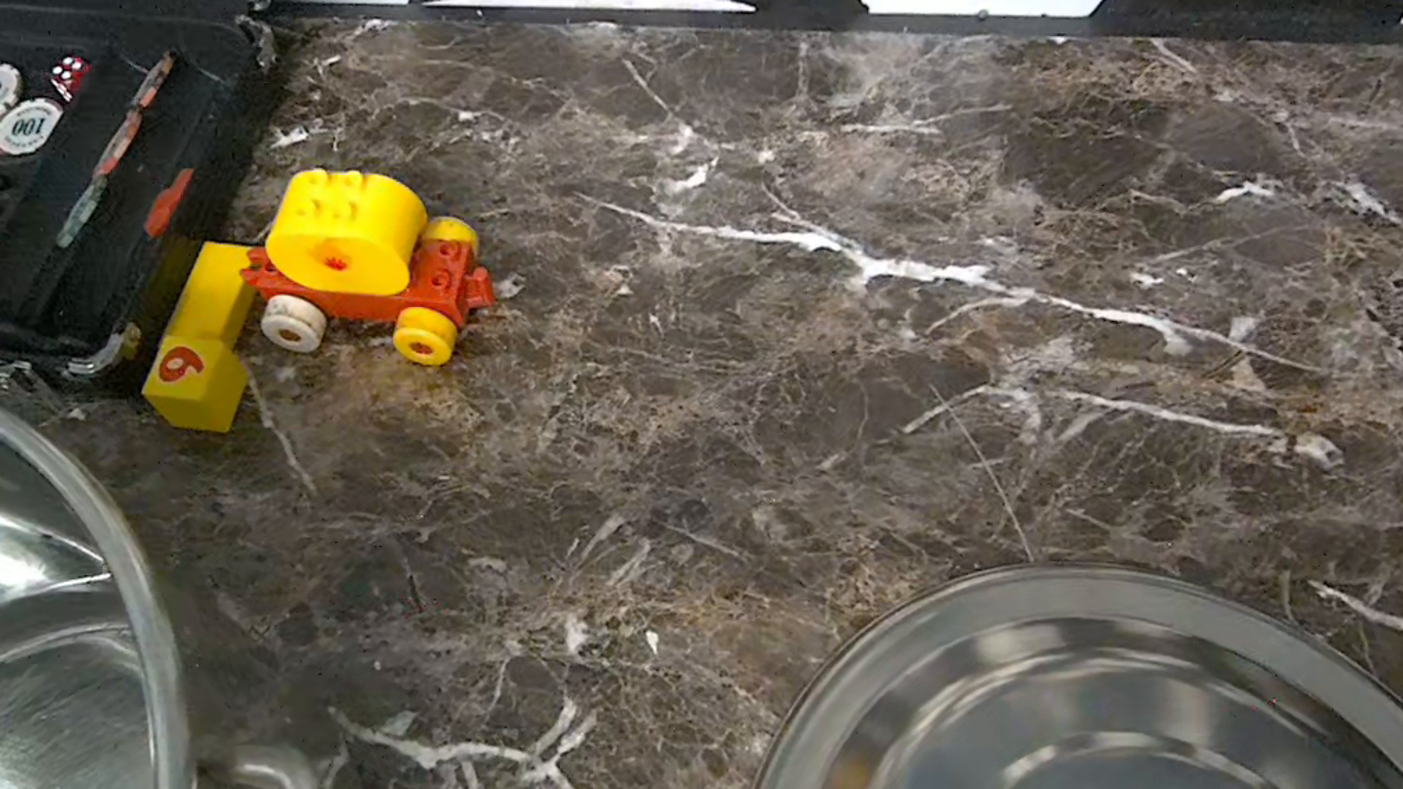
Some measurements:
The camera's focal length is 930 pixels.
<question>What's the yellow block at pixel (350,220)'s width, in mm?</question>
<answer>Probably around 60 millimetres.</answer>
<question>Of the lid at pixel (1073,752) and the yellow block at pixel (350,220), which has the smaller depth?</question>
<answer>The lid, by the look of it.</answer>
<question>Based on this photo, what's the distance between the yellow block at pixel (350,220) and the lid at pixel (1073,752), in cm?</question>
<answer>About 33.2 centimetres, straight-line.</answer>
